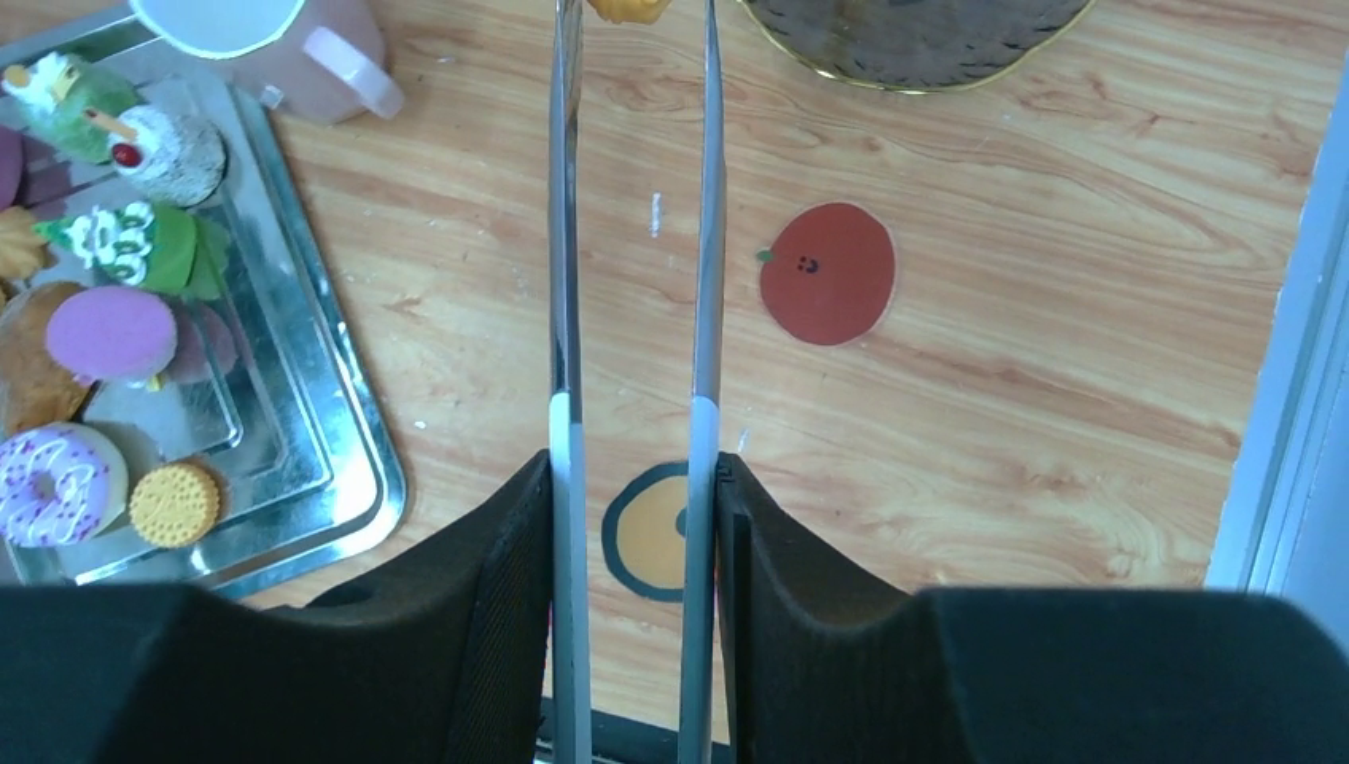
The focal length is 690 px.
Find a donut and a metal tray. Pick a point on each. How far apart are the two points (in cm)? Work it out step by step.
Donut: at (62, 465), depth ≈ 37.3 cm
Metal tray: at (274, 414), depth ≈ 40.5 cm
Offset across the image ≈ 10.3 cm
Depth offset = 40.5 - 37.3 = 3.2 cm
Distance = √(offset across the image² + depth offset²) = √(10.3² + 3.2²) = 10.8 cm
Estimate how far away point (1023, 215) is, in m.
0.407
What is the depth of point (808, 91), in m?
0.406
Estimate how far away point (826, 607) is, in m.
0.069
